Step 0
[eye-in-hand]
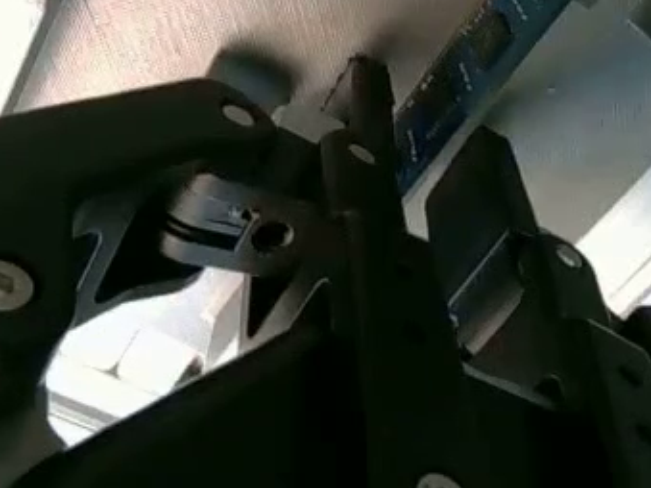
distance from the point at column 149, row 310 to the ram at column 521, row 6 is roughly eleven centimetres
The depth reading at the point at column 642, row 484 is eight centimetres.
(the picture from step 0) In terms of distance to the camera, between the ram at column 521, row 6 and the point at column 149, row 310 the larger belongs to the point at column 149, row 310.
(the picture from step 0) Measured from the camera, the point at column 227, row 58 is fifteen centimetres away.
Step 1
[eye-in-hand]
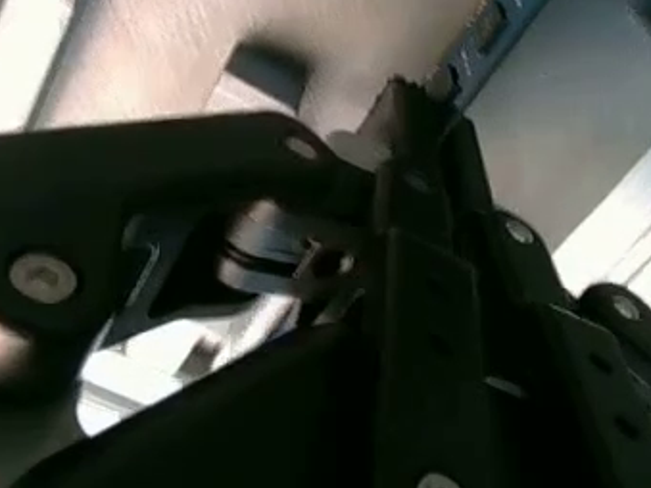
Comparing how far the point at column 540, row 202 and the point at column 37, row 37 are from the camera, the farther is the point at column 540, row 202.
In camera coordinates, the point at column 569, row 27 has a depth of fifteen centimetres.
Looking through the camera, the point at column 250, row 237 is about eleven centimetres away.
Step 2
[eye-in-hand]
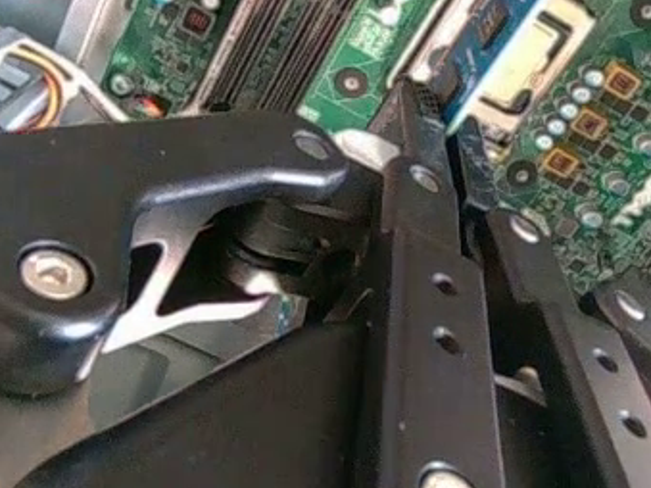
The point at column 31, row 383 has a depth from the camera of eight centimetres.
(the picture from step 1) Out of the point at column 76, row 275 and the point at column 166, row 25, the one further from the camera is the point at column 166, row 25.
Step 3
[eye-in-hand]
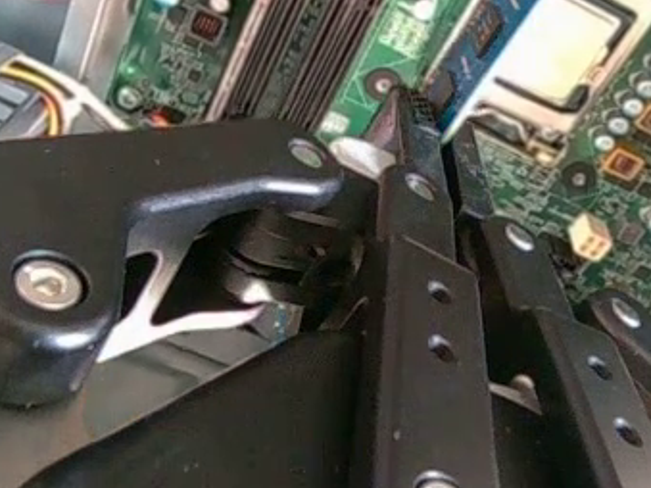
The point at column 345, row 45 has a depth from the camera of twenty-three centimetres.
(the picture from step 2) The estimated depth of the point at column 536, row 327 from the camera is ten centimetres.
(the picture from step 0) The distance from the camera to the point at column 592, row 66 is fourteen centimetres.
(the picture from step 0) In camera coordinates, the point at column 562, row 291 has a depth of eleven centimetres.
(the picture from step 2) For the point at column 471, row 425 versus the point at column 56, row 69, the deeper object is the point at column 56, row 69.
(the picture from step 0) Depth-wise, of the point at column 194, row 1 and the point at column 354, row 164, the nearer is the point at column 354, row 164.
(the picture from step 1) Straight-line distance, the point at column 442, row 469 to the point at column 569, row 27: eleven centimetres.
